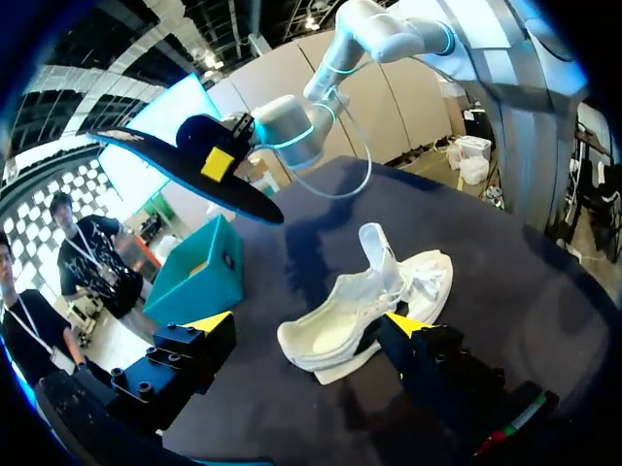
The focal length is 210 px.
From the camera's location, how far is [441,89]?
1846 millimetres

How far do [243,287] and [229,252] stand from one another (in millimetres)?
124

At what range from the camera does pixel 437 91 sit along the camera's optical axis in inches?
73.14

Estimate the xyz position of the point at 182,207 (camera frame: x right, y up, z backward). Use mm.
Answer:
(-1705, 414, -2371)

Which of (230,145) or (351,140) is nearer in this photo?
(230,145)

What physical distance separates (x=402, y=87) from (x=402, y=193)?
2.315 m

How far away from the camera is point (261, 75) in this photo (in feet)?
5.223

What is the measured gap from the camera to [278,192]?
1.054 meters

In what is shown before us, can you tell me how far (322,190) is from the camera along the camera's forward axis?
0.816 m

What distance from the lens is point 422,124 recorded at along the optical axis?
6.998ft

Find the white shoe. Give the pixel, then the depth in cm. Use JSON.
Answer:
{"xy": [369, 311], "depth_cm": 22.1}

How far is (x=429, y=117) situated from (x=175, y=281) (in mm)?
3130

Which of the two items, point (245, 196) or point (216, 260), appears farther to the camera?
point (216, 260)

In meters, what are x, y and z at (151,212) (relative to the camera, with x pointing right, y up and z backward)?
(-5.019, 0.824, -5.093)

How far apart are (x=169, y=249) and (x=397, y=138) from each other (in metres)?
2.989

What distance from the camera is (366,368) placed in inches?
10.02

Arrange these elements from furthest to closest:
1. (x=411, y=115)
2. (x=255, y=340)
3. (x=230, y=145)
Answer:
(x=411, y=115) → (x=255, y=340) → (x=230, y=145)

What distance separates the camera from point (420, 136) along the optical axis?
2226 mm
